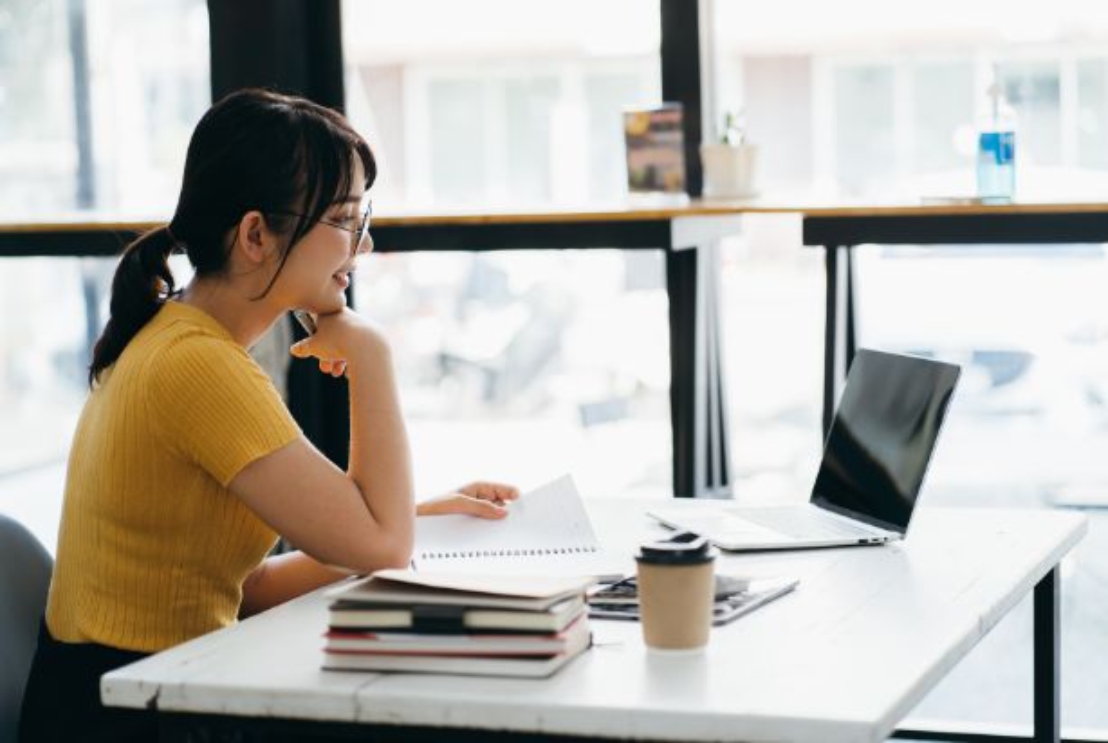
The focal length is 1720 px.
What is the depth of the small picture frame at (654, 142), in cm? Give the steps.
Opposite edges: (663, 103), (663, 193)
Physical size: about 18.8 cm
Apparent size = 193 - 103 = 90 px
Depth = focal length * physical size / apparent size = 1720 * 18.8 / 90 = 359.3 cm
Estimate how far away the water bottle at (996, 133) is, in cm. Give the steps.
Opposite edges: (995, 78), (995, 205)
Physical size: about 23.7 cm
Apparent size = 205 - 78 = 127 px
Depth = focal length * physical size / apparent size = 1720 * 23.7 / 127 = 321.0 cm
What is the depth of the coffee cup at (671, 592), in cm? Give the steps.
Opposite edges: (675, 534), (675, 651)
Physical size: about 11.0 cm
Apparent size = 651 - 534 = 117 px
Depth = focal length * physical size / apparent size = 1720 * 11.0 / 117 = 161.7 cm
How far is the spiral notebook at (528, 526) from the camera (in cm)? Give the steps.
Opposite edges: (412, 553), (626, 562)
Physical size: about 26.0 cm
Apparent size = sqrt((626 - 412)^2 + (562 - 553)^2) = 214 px
Depth = focal length * physical size / apparent size = 1720 * 26.0 / 214 = 209.0 cm
